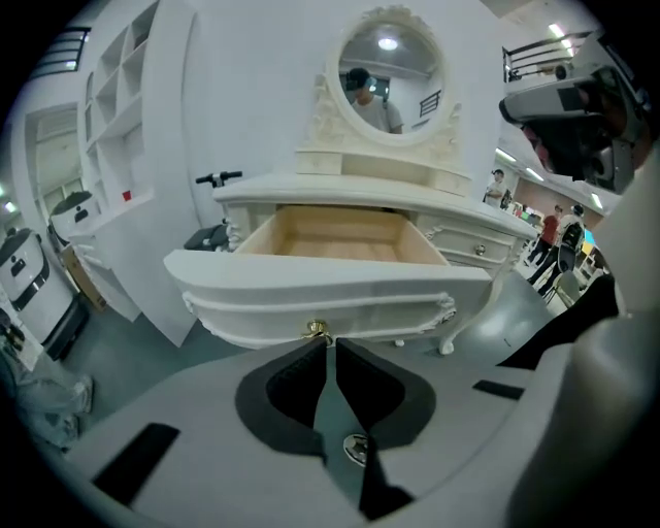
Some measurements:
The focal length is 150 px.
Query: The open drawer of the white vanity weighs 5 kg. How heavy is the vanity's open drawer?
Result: The open drawer weighs 5 kg.
Query: What's the depth to pixel (370, 226)? Tell me briefly.
Result: Measured from the camera, pixel (370, 226) is 38.2 centimetres away.
Query: Between the brass knob at (318, 328) and pixel (285, 120), which is further from where the shot was taken? Answer in a sentence.
Result: In this photo, of pixel (285, 120) and the brass knob at (318, 328), the more distant one is pixel (285, 120).
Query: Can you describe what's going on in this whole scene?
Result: A gripper with black jaws is in front of an ornate white vanity whose wide front drawer is pulled open and looks empty. White shelving stands to the left, and a few people are in the bright indoor space in the background on the right. Part of a person's legs and shoes can also be seen at the lower left.
Query: Relative to the camera, is pixel (353, 201) nearer than pixel (316, 135)?
Result: yes
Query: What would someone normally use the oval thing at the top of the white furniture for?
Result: It is a mirror, normally used for looking at your own reflection, such as when grooming or putting on makeup.
Query: What is the depth value of pixel (353, 141)? Tell me briefly.
Result: Pixel (353, 141) sits 53.2 centimetres from the camera.
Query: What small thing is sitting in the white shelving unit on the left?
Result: A small red object is sitting on a shelf of the white unit.
